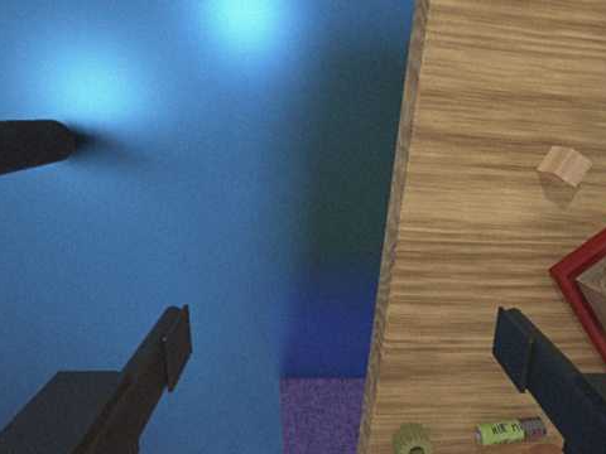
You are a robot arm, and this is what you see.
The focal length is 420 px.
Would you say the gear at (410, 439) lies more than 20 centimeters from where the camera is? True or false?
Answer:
true
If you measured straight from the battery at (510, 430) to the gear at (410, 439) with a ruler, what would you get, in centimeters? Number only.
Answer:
7.7
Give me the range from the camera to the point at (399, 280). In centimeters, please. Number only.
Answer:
27.4
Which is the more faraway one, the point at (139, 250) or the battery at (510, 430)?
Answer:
point at (139, 250)
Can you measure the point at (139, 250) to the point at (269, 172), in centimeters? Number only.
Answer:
35.5
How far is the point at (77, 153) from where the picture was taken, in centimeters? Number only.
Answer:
92.6
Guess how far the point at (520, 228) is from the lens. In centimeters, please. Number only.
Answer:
27.3
